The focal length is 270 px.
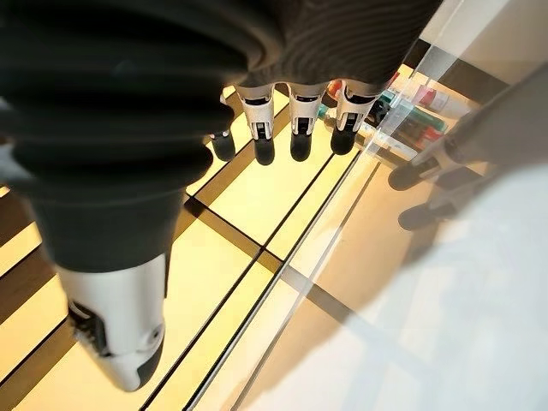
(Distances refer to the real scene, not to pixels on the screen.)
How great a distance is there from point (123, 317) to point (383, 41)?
10.5 centimetres

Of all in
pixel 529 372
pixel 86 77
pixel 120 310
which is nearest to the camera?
pixel 86 77

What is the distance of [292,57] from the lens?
79mm

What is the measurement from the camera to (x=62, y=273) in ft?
0.219

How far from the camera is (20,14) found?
1.58 inches

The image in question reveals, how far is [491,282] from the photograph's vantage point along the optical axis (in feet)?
0.435

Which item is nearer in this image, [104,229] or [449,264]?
[104,229]

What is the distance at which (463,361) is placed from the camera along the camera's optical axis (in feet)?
0.415

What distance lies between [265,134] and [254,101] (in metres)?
0.032

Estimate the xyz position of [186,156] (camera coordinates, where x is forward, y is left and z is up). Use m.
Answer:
(0.062, 0.017, 0.014)

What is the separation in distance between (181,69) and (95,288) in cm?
5.5

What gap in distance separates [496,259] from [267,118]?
5.55 inches

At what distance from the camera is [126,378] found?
3.31 inches

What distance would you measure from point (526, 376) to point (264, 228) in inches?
25.47

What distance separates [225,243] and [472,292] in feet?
2.061

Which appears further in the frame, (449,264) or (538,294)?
(449,264)

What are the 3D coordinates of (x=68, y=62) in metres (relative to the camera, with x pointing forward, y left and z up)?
(0.044, 0.031, 0.025)

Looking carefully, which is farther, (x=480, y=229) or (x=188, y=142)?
(x=480, y=229)

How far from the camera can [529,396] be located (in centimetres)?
9.6

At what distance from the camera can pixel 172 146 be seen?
5.9cm

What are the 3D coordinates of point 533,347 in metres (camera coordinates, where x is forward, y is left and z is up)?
(0.104, -0.106, -0.050)

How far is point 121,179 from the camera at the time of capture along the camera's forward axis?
0.056m

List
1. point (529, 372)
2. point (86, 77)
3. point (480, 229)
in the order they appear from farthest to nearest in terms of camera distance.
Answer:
point (480, 229) > point (529, 372) > point (86, 77)
